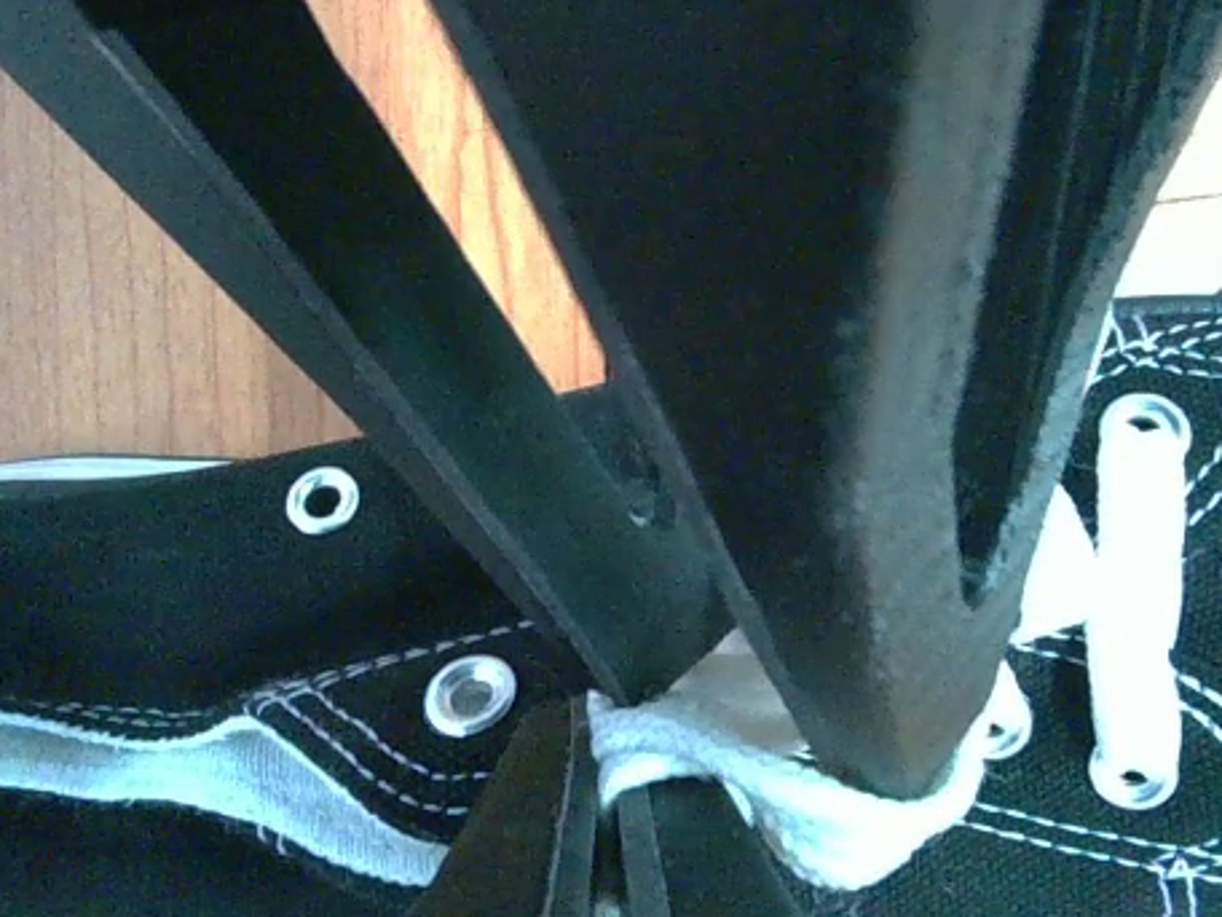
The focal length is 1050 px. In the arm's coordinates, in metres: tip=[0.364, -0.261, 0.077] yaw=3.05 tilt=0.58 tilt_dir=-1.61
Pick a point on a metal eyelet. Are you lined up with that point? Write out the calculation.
Metal eyelet: pixel (470, 693)
Where the gripper would land: (609, 769)
Error right in the image ≈ -0.015 m
Error up in the image ≈ 0.006 m
Image right, in the arm's axes = (cos(yaw), sin(yaw)) = (cos(3.05), sin(3.05)) = (-0.996, 0.091)
Image up, in the arm's axes = (-sin(yaw), cos(yaw)) = (-0.091, -0.996)
Move = error right · image right + error up · image up = -0.015 · (-0.996, 0.091) + 0.006 · (-0.091, -0.996) = (0.014, -0.007) m
Target = tip + move = (0.364, -0.261) + (0.014, -0.007) = (0.378, -0.268) m
Length of the move = √(0.014² + (-0.007)²) = 0.016 m
Lined up (within 0.02 m)? 0.016 < 0.02, so yes
